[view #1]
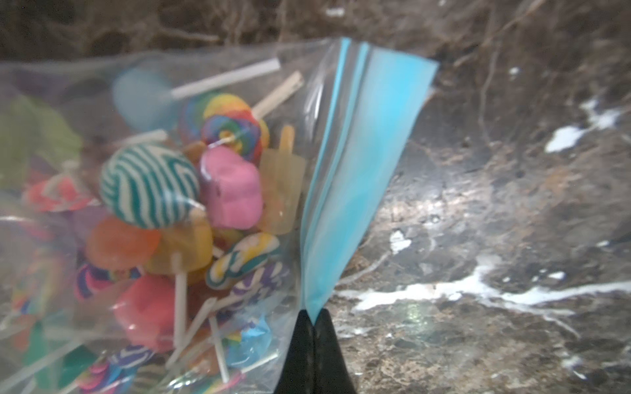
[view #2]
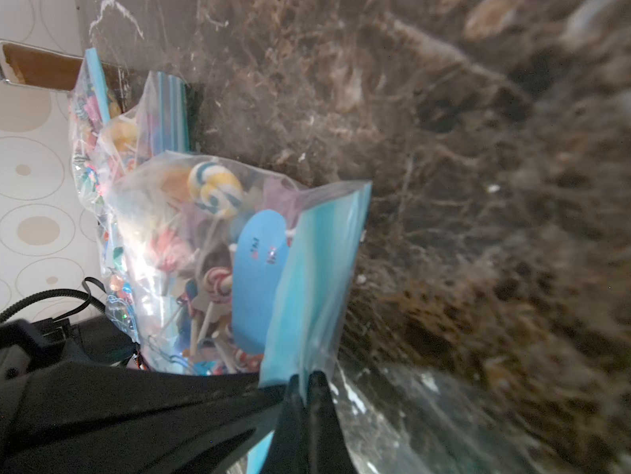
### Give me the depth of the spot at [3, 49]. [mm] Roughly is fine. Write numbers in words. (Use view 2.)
two hundred seventy-eight millimetres

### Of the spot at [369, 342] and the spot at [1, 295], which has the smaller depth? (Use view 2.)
the spot at [369, 342]

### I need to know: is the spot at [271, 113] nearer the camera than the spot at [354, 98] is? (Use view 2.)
nope

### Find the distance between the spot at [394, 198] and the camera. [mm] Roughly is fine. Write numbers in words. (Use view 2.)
seventy-seven millimetres

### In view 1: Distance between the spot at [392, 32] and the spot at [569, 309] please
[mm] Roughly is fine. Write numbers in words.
one hundred thirty-nine millimetres

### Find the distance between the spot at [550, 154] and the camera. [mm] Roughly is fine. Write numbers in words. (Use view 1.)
seventy-six millimetres

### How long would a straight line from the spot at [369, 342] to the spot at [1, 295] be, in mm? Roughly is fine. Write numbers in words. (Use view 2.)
seven hundred forty-four millimetres

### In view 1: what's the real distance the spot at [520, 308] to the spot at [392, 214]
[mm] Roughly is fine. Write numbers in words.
seventy-nine millimetres

